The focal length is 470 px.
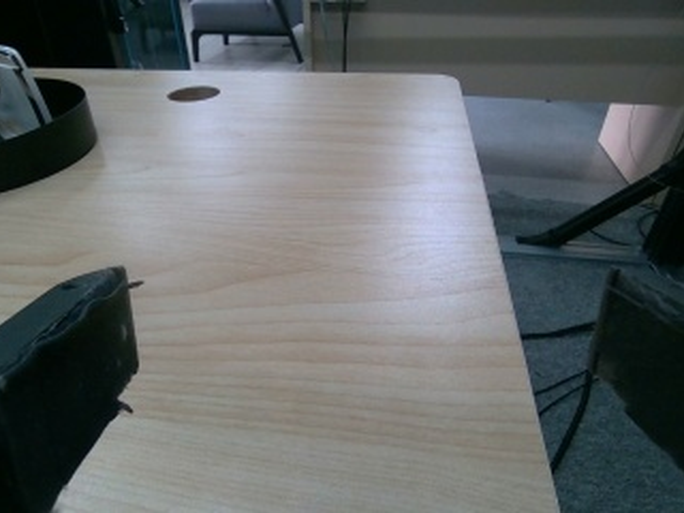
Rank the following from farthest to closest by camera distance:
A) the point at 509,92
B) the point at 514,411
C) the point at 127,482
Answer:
1. the point at 509,92
2. the point at 514,411
3. the point at 127,482

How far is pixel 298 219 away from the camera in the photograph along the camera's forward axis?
25.0 centimetres

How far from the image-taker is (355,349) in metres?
0.174

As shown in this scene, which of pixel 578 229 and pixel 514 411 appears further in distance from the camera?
pixel 578 229

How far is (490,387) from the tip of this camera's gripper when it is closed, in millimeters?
77

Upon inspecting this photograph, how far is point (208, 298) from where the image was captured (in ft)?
0.646

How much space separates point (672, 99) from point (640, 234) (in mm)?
399

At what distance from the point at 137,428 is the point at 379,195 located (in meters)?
0.179

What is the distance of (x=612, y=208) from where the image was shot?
124.7cm

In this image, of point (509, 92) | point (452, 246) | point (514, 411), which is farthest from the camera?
point (509, 92)

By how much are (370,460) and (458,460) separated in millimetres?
26

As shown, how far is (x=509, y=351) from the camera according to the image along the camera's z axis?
0.174 meters

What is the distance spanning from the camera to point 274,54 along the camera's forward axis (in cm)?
336.9

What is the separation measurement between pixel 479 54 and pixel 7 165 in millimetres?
1392

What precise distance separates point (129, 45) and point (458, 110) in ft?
4.952

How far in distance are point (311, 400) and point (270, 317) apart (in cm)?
4.5

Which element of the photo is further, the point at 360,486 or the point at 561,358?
the point at 561,358

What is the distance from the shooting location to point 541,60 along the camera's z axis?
4.522 ft

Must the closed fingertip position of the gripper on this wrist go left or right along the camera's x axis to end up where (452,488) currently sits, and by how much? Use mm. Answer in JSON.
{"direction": "right", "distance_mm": 27}

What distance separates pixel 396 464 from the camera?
137 millimetres

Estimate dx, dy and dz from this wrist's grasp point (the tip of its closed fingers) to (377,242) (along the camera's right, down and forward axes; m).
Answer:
(0.013, -0.013, 0.120)

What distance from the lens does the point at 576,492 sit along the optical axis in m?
0.793

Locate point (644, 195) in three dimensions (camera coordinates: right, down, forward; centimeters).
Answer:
(76.8, -15.5, 120.5)

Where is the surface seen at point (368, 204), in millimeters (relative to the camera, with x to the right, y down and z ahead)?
(15, -30, 264)

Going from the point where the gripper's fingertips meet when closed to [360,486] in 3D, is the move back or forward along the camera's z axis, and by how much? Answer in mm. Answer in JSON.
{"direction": "forward", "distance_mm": 19}

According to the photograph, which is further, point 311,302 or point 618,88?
point 618,88

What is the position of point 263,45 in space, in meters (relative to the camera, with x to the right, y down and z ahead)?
(-0.610, -1.640, 3.584)
